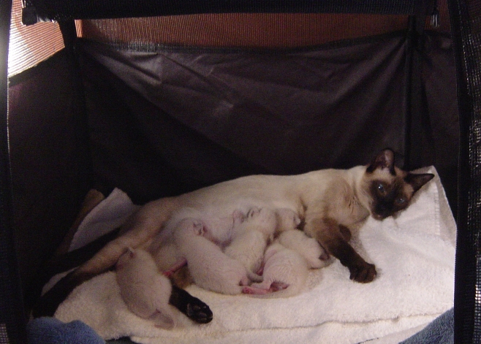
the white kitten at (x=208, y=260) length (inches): 5.0
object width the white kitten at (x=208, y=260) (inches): 2.1
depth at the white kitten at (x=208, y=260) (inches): 36.2
